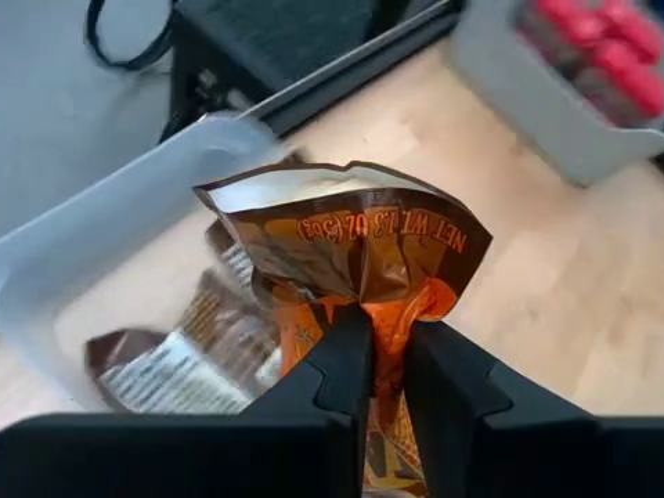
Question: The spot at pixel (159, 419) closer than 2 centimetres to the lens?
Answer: No.

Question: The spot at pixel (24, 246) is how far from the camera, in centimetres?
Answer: 15.6

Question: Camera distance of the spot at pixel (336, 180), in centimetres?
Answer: 9.8

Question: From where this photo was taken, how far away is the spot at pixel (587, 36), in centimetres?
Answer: 32.2

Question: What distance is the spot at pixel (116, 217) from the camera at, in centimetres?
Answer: 18.5

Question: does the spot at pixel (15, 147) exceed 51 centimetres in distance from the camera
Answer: Yes.

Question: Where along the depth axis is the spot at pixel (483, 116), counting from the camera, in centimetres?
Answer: 36.6

